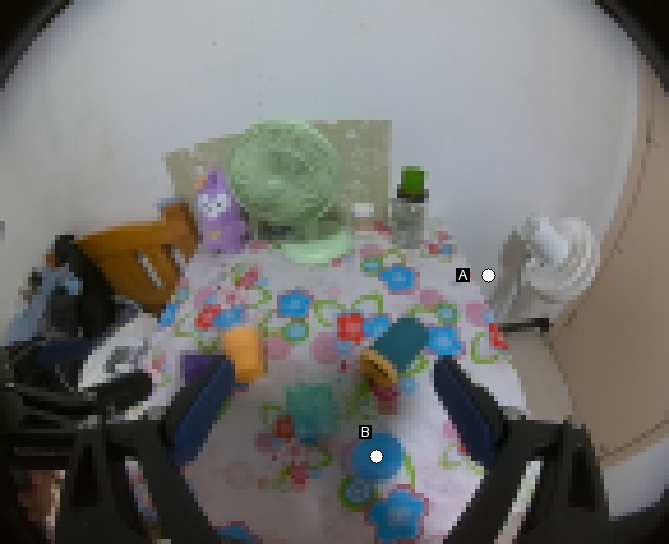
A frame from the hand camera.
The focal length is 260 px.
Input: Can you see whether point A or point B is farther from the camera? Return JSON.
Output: {"value": "point A"}
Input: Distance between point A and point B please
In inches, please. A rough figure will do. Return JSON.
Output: {"value_in": 34}
